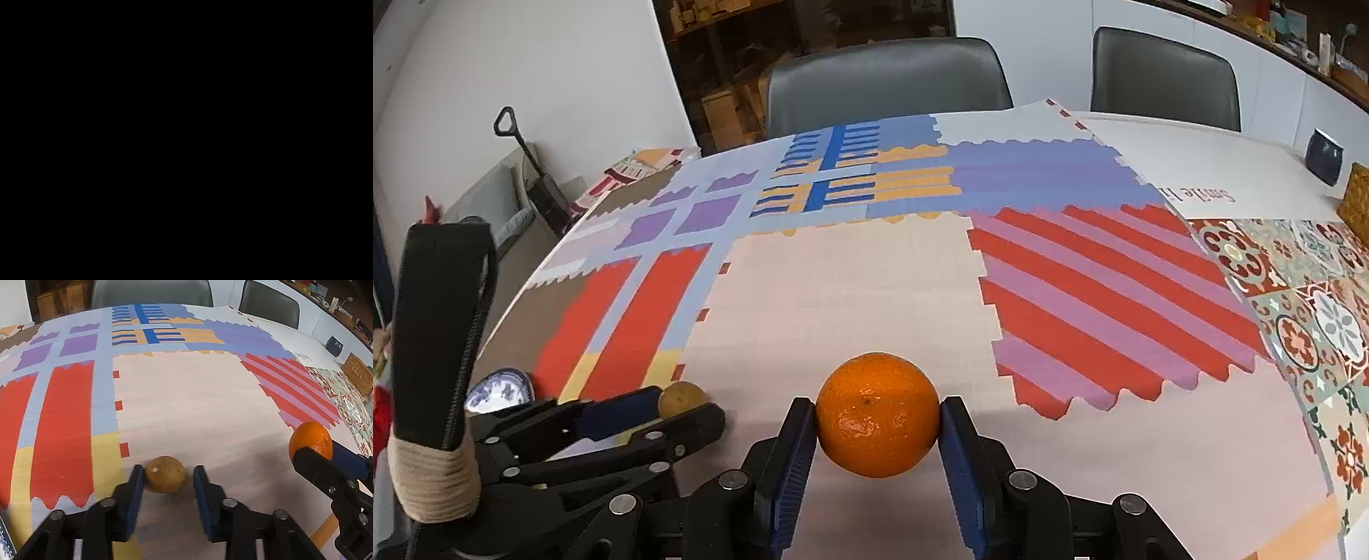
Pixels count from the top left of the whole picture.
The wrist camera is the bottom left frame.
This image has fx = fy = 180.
Measured across, the small brown round fruit at (165, 474) comes to 3 centimeters.
The direct distance between the small brown round fruit at (165, 474) and the patchwork tablecloth at (187, 408) works out to 8 centimeters.
Measured from the camera, the farther of the small brown round fruit at (165, 474) and the patchwork tablecloth at (187, 408) is the patchwork tablecloth.
